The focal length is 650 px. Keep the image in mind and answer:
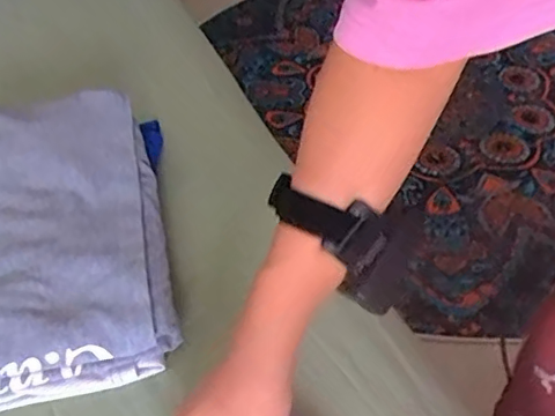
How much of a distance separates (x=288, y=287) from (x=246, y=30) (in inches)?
52.02

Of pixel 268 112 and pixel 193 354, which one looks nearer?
pixel 193 354

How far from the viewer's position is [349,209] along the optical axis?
0.37 meters

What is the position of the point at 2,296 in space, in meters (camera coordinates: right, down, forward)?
(-0.200, 0.064, 0.460)

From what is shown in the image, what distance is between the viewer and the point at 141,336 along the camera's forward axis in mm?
451

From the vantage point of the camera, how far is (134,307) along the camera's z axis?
0.46 metres

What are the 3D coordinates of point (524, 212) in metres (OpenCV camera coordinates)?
(0.459, 0.008, 1.227)

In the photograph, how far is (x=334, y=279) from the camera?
378 millimetres

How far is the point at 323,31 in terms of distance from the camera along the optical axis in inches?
64.40

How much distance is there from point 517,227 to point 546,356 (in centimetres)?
60.2

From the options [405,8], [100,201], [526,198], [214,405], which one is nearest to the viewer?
[405,8]

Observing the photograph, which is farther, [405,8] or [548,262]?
[548,262]

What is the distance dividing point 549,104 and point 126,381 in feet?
3.76

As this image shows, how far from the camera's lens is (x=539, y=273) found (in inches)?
43.95

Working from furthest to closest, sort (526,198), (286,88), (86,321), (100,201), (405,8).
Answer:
(286,88) > (526,198) > (100,201) > (86,321) > (405,8)

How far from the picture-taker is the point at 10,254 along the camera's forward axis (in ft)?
1.60

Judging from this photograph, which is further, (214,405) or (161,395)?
(161,395)

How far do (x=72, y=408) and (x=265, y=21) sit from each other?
1.33m

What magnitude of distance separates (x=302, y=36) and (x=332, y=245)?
4.366ft

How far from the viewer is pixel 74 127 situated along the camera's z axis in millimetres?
565

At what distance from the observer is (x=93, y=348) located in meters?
0.45

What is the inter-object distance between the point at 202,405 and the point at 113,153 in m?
0.28

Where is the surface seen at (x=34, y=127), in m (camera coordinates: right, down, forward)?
(-0.213, -0.070, 0.556)
